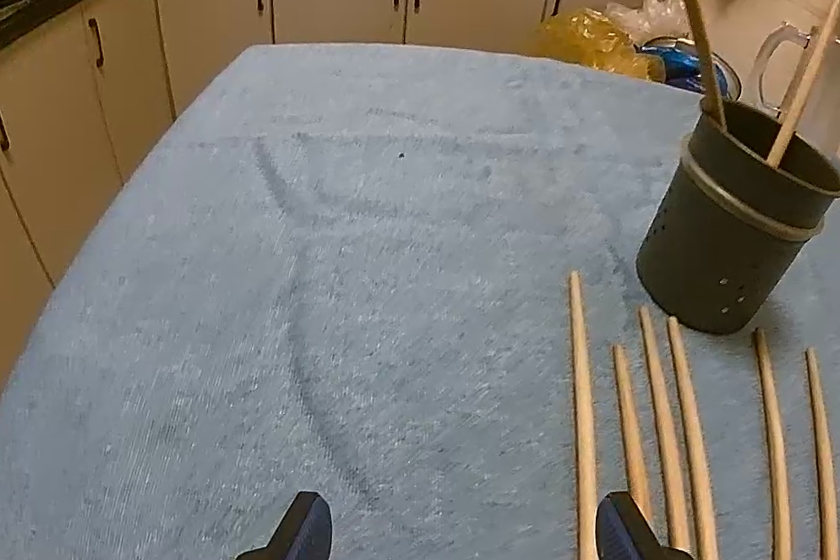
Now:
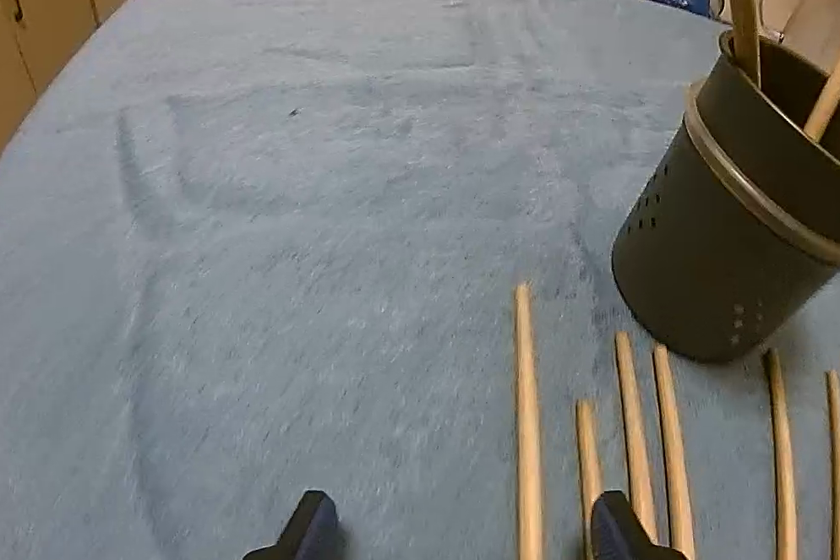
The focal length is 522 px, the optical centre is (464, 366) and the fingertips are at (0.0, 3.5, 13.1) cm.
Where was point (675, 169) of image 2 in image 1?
[676, 190]
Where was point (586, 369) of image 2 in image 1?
[619, 328]
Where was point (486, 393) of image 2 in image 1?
[551, 334]
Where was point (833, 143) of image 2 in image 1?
[788, 167]
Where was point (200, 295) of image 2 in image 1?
[344, 261]
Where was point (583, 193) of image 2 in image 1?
[615, 223]
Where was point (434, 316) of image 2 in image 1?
[514, 287]
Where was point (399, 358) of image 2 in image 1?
[490, 309]
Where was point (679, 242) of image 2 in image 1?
[681, 239]
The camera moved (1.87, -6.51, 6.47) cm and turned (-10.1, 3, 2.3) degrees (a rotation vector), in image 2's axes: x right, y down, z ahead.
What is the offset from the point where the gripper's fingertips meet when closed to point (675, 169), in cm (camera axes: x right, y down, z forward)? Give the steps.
In image 1: (676, 190)
Lens distortion: too large to triangulate
Depth ≈ 14.6 cm
Right of the camera ≈ 6.6 cm
Down from the camera ≈ -6.2 cm
Offset = (right, down, depth) - fingertips = (6.6, -6.2, 14.6) - (0.0, 3.5, 13.1) = (6.6, -9.7, 1.5) cm
Between the fingers? no
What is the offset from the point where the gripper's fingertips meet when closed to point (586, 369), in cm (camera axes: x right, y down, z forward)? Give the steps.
In image 1: (619, 328)
Lens distortion: small
Corrected for the turn = (619, 328) rotated by (10.1, -3, -2.3) degrees = (590, 229)
Disparity in y = 229 - 369 = -140 px
Pixels from centre = 229 - 366 = -137 px
Depth = (focal length * move down - pixels from centre * move ahead) / disparity = (522 * (-6.51) - (-137) * 6.47) / (-140) = (-3398.22 - (-886.39)) / (-140) = -2511.83 / (-140) = 17.9 cm
Right of the camera = (x - centre x) * depth / focal length = (586 - 464) * 17.9 / 522 = 4.2 cm
Down from the camera = (y - centre y) * depth / focal length = (369 - 366) * 17.9 / 522 = 0.1 cm
Offset = (right, down, depth) - fingertips = (4.2, 0.1, 17.9) - (0.0, 3.5, 13.1) = (4.2, -3.4, 4.8) cm
Between the fingers? no
